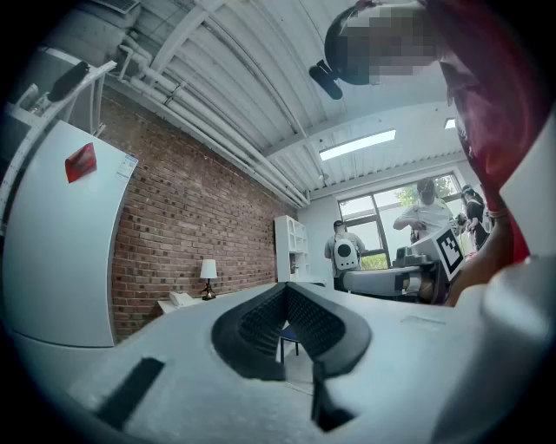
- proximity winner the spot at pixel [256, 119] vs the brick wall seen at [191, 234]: the brick wall seen at [191, 234]
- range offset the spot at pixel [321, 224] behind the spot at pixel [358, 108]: 6.1 feet
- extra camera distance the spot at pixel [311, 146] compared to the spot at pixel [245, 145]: 1.1 feet
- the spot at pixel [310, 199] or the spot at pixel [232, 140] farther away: the spot at pixel [310, 199]
